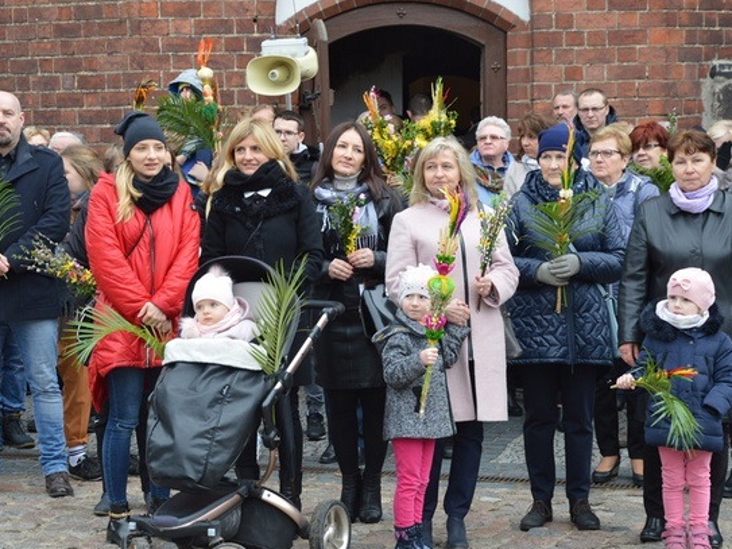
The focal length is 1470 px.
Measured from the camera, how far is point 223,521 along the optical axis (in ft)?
20.7

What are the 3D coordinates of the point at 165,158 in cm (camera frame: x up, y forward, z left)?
(57, 726, 99)

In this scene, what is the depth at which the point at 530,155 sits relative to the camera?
1021 centimetres

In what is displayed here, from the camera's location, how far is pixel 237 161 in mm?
7154

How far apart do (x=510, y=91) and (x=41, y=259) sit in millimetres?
5809

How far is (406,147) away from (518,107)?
4.31 metres

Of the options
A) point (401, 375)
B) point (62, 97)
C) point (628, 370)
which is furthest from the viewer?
point (62, 97)

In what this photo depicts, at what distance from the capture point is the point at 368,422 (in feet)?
24.5

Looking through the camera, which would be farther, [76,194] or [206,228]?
[76,194]

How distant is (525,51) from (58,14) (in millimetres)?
4018

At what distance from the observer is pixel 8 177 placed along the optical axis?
26.6 feet

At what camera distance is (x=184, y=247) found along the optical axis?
287 inches

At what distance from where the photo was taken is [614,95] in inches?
488

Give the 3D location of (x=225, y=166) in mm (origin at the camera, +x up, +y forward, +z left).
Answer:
(532, 7236, 691)

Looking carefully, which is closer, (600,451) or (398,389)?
(398,389)

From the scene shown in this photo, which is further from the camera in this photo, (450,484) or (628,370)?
(628,370)

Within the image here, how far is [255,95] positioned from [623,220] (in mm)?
4917

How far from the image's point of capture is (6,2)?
1285 cm

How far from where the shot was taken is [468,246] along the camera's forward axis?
7.01 metres

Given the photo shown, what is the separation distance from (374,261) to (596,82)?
18.1 feet

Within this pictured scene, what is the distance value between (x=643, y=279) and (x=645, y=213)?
33 cm

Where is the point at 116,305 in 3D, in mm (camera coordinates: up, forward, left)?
(-151, 7137, 1215)

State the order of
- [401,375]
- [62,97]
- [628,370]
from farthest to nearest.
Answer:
[62,97] → [628,370] → [401,375]
